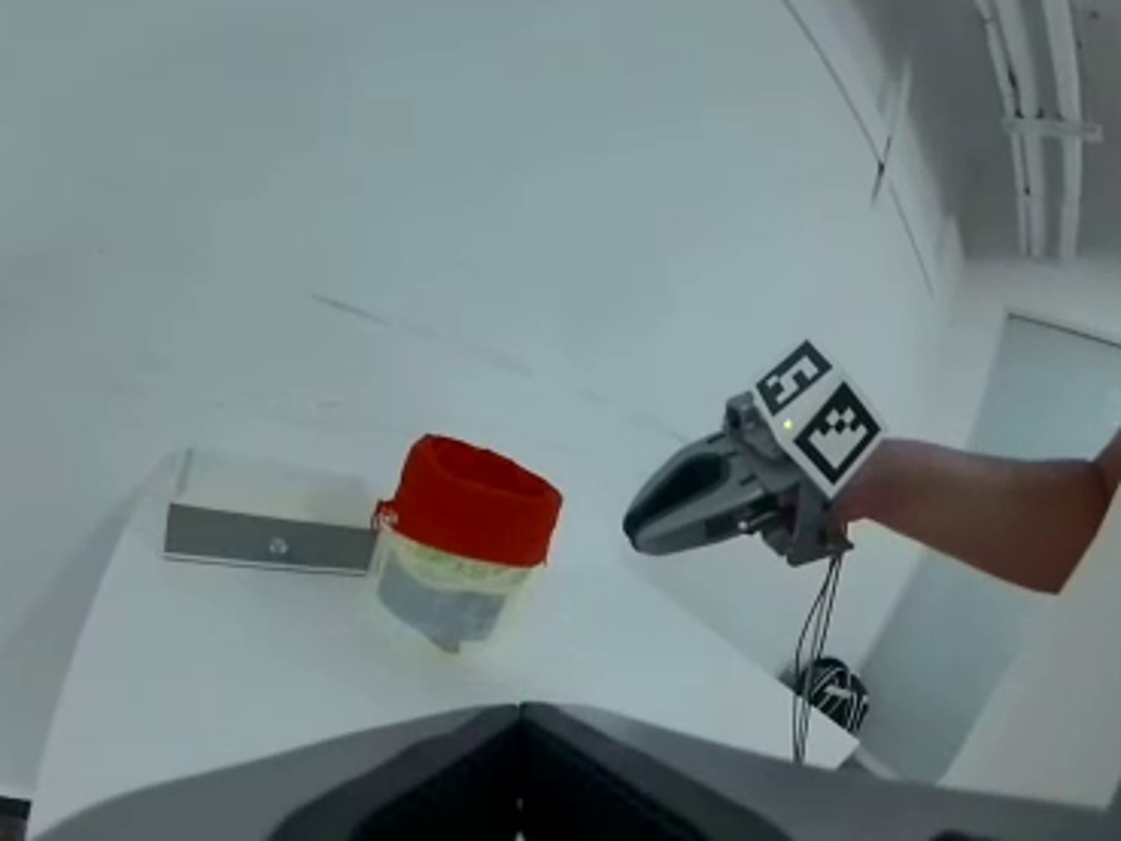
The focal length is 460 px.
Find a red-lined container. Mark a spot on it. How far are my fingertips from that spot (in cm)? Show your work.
Where the fingertips would meet: at (550, 696), depth ≈ 11.0 cm
Red-lined container: at (466, 523), depth ≈ 43.5 cm
Ahead = object depth − fingertip depth = 43.5 − 11.0 = 32.5 cm
Right of the fingertips ≈ -5.9 cm
Down from the fingertips ≈ -1.8 cm
Straight-line distance = √(ahead² + right² + down²) = √(32.5² + (-5.9)² + (-1.8)²) = 33.1 cm
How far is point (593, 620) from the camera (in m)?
0.66
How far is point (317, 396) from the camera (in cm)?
56.8
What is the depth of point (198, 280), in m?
0.45
